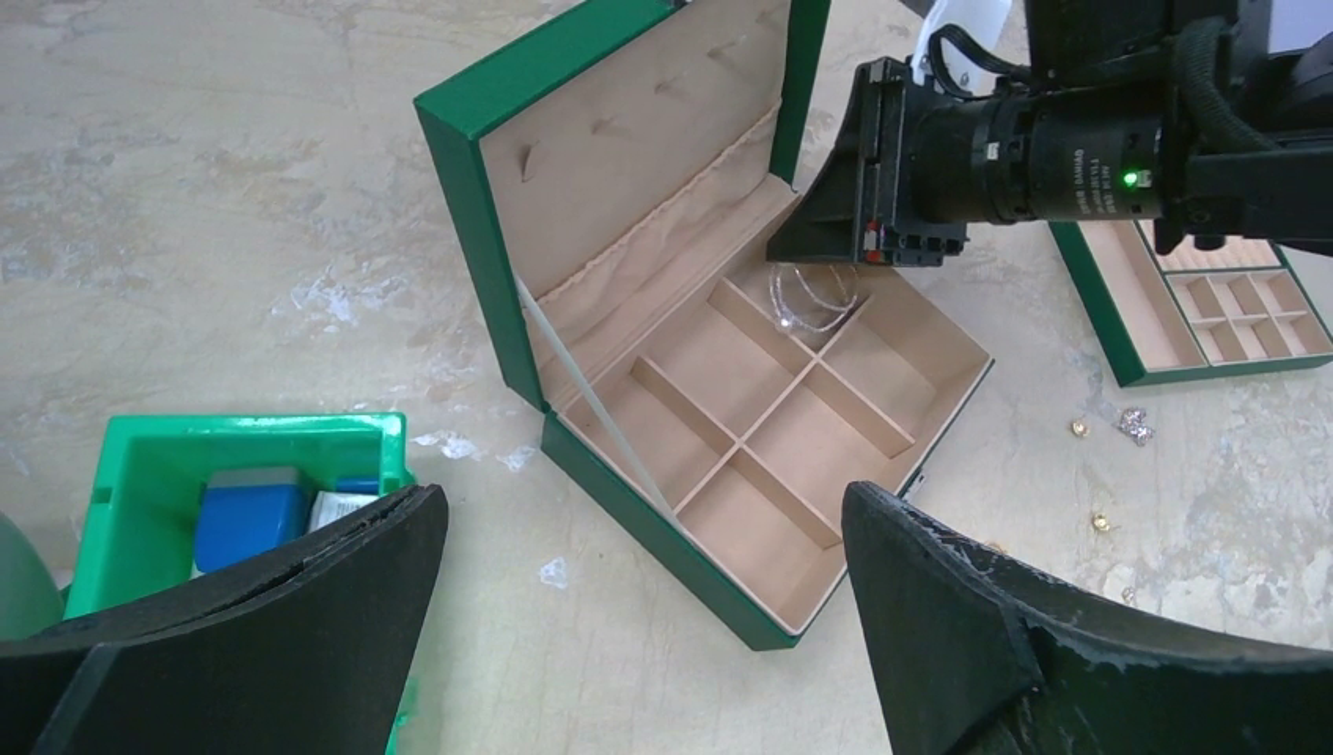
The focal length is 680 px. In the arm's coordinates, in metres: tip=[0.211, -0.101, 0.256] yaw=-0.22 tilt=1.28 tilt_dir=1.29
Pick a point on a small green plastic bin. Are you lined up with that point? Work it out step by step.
Small green plastic bin: pixel (164, 452)
Spot straight below the gripper: (565, 618)
Offset right in the image ≈ -0.187 m
Offset up in the image ≈ 0.058 m
Image right, in the arm's axes = (cos(yaw), sin(yaw)) = (cos(-0.22), sin(-0.22)) = (0.976, -0.218)
Image up, in the arm's axes = (-sin(yaw), cos(yaw)) = (0.218, 0.976)
Move = offset right × image right + offset up × image up = -0.187 × (0.976, -0.218) + 0.058 × (0.218, 0.976) = (-0.170, 0.097) m
Goal = tip + move = (0.211, -0.101) + (-0.170, 0.097) = (0.041, -0.004) m
Distance to move = √((-0.170)² + 0.097²) = 0.196 m
Lined up (within 0.02 m)? 0.196 ≥ 0.02, so no
